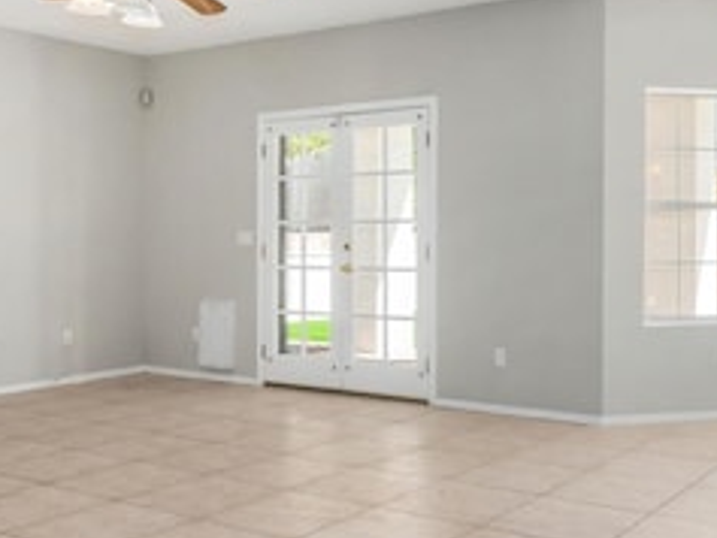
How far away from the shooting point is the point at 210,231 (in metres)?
7.86

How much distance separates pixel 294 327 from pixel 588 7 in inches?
132

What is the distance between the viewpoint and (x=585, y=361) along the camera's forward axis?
228 inches

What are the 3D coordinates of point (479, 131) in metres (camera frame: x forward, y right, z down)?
(6.26, 0.84, -0.94)

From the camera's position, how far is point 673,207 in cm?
592

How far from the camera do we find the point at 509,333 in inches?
242

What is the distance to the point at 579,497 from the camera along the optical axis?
4.25m

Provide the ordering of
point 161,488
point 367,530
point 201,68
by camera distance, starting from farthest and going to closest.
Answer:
point 201,68 > point 161,488 > point 367,530

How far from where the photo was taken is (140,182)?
8.30 metres

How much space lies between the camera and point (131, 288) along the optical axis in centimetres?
825

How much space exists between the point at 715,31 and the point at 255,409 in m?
3.98

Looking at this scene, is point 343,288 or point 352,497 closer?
point 352,497

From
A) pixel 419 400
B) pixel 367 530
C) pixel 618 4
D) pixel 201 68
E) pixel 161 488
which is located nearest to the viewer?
pixel 367 530

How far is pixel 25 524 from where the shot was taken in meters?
4.12

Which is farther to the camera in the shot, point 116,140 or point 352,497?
point 116,140

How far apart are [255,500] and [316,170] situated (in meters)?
3.41

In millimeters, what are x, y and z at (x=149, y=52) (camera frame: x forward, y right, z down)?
(8065, -1731, -1842)

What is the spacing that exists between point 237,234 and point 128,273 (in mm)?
1144

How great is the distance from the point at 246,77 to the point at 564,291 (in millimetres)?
3252

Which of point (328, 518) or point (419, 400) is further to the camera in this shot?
point (419, 400)

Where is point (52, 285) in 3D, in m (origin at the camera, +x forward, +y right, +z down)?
(7.61, -2.33, 0.11)

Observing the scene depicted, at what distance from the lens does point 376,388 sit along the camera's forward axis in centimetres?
690

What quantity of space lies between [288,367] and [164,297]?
1417 millimetres
